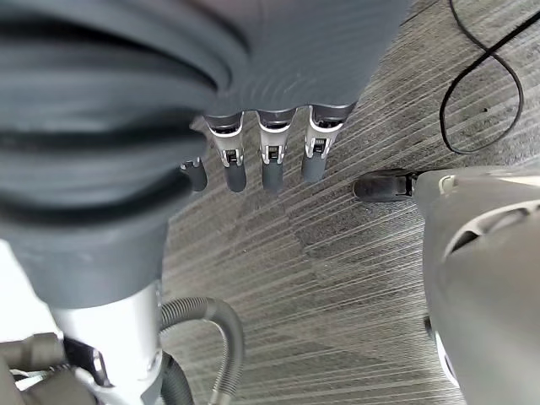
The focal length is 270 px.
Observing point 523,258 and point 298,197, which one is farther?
point 298,197

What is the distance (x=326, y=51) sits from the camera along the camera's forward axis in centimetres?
6.7

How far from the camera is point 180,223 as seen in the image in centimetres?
75.7

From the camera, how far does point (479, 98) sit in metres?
0.474

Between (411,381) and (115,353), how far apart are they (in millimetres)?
753

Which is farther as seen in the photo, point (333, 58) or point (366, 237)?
point (366, 237)

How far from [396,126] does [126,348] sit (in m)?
0.589

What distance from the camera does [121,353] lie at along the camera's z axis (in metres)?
0.067

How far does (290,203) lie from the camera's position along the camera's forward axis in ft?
2.082

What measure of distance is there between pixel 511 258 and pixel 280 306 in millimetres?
605

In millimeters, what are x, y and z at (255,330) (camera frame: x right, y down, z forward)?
(-4, 308, 722)

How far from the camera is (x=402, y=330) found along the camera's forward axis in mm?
597

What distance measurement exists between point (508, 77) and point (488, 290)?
1.786 ft

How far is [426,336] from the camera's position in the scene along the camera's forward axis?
22.98 inches

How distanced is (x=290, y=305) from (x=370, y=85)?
522 millimetres

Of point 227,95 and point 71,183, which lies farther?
point 227,95

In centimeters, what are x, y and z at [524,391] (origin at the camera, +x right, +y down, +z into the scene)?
(9.5, 6.2, 9.2)

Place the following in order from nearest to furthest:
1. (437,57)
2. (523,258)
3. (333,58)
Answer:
(333,58) < (523,258) < (437,57)

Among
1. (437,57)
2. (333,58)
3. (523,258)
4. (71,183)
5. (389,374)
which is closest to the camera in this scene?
(71,183)

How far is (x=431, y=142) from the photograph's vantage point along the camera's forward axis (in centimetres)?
51.0

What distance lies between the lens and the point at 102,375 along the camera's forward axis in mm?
65

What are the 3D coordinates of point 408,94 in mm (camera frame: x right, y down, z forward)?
(289, -232, 507)

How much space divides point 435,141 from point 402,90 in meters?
0.116
